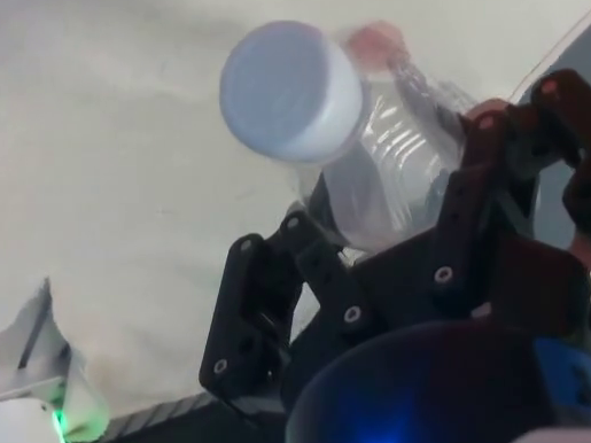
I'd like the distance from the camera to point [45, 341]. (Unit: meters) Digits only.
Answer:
0.637
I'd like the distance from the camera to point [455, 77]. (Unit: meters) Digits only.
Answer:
0.592
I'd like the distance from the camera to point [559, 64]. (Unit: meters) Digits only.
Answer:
0.678
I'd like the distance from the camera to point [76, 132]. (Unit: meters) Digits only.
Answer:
0.417
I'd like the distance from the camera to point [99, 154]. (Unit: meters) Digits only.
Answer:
0.444
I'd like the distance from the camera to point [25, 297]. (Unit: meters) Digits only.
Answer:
0.547
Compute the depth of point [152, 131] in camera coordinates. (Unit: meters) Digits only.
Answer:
0.450
